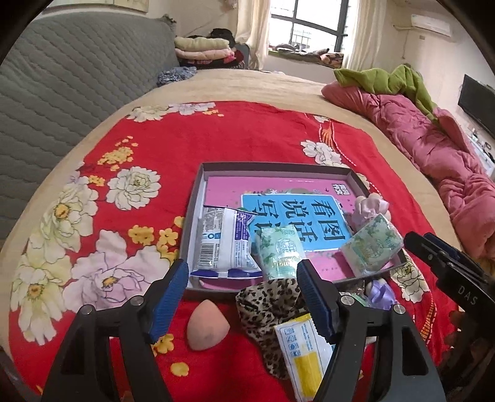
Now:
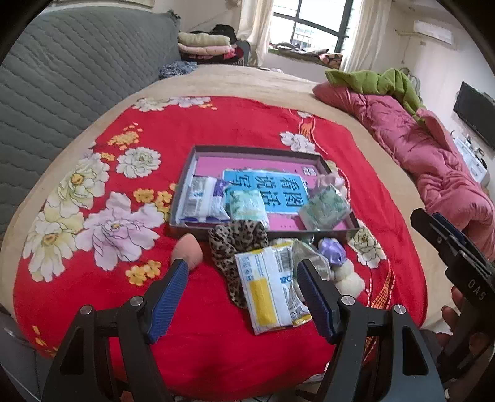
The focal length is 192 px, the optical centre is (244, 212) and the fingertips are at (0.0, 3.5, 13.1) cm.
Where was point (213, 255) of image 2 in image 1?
[243, 324]
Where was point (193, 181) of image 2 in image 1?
[204, 214]
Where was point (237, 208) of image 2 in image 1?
[270, 257]
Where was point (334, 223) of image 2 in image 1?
[385, 262]
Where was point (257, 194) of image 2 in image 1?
[292, 232]
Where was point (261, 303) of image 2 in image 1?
[308, 377]
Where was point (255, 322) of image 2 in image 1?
[299, 394]
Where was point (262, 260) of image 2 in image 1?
[310, 331]
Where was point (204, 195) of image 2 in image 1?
[223, 238]
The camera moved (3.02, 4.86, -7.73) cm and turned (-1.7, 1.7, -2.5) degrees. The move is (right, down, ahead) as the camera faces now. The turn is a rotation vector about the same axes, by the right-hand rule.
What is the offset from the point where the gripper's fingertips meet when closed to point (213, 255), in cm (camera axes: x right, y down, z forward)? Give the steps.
In image 1: (243, 324)
Lens distortion: too large to triangulate
Depth ≈ 24.6 cm
Right of the camera ≈ -4.1 cm
Down from the camera ≈ 5.8 cm
Offset = (right, down, depth) - fingertips = (-4.1, 5.8, 24.6) - (0.0, 3.5, 13.1) = (-4.1, 2.3, 11.5) cm
Is that point where the fingertips would close? no
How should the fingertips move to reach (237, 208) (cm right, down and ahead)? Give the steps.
In image 1: (270, 257)
Lens distortion: small
Without the rotation = (270, 257) rotated by (1.7, -1.7, 2.5) degrees = (262, 252)
Shift in y = 252 - 208 = 44 px
Pixels from centre = 252 - 212 = 40 px
Depth = (focal length · move down - pixels from centre · move ahead) / shift = (192 · 4.86 - 40 · (-7.73)) / 44 = (933.12 - (-309.2)) / 44 = 1242.32 / 44 = 28.2 cm
Right of the camera = (x - centre x) · depth / focal length = (237 - 244) · 28.2 / 192 = -1.0 cm
Down from the camera = (y - centre y) · depth / focal length = (208 - 212) · 28.2 / 192 = -0.6 cm
Offset = (right, down, depth) - fingertips = (-1.0, -0.6, 28.2) - (0.0, 3.5, 13.1) = (-1.0, -4.1, 15.1) cm
Is that point where the fingertips would close? no
